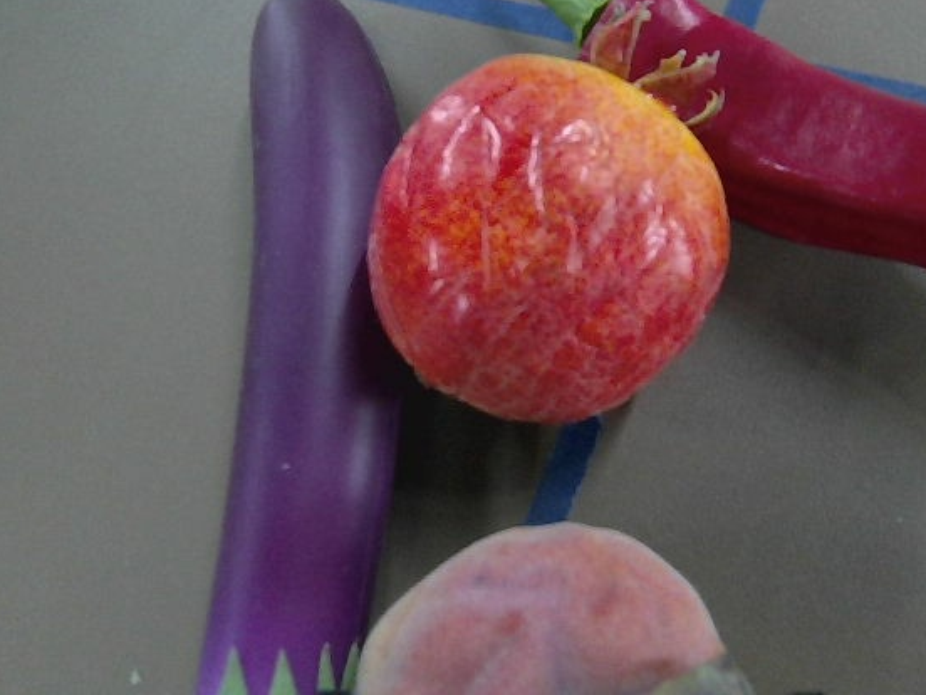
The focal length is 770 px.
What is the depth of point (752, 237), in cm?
20.1
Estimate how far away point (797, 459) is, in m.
0.18
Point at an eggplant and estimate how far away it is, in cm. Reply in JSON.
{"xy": [324, 380], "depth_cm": 17.8}
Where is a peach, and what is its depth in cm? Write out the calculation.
Location: (473, 611)
Opposite edges: (390, 608), (705, 608)
Span in the image = 705 - 390 = 315 px
True span ≈ 5.7 cm
Distance from the camera = focal length × true span / span in the image = 770 × 5.7 / 315 = 13.9 cm
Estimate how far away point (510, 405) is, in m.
0.16
